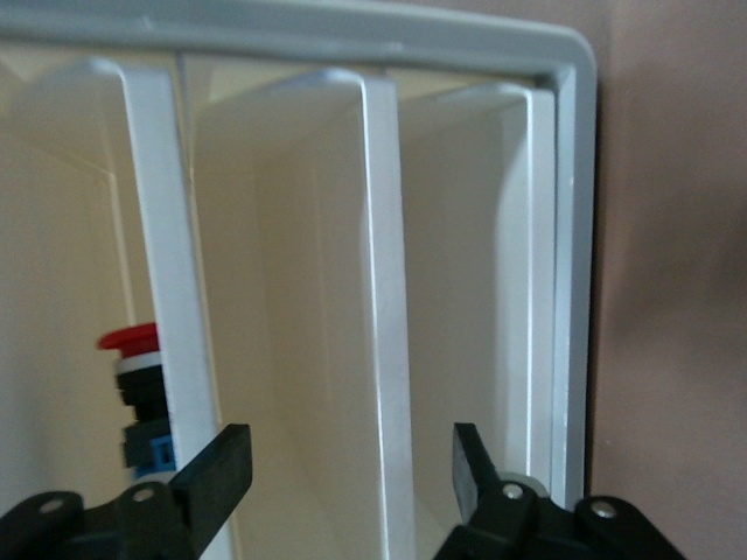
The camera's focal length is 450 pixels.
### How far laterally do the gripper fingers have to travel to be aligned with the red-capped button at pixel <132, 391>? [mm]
left by 85 mm

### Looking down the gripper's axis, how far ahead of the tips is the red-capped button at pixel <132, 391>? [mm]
12 mm

